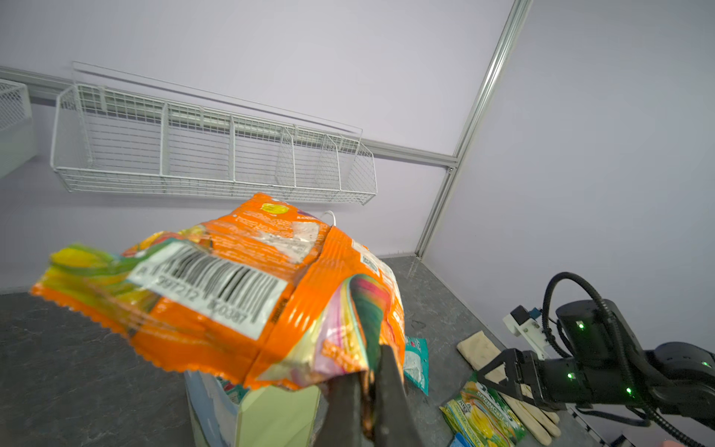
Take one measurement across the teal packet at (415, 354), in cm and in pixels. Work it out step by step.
Actual span ≈ 10.5 cm
Endpoints: (415, 338), (415, 385)
Span in the image = 385 - 338 = 47 px
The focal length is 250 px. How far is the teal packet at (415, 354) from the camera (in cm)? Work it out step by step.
Distance = focal length × actual span / span in the image = 250 × 10.5 / 47 = 55.9 cm
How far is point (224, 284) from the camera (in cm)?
7.5
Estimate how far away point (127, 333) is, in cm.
6.8
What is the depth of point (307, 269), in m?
0.088
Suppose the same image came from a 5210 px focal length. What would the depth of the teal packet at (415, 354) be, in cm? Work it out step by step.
Distance = focal length × actual span / span in the image = 5210 × 10.5 / 47 = 1163.9 cm
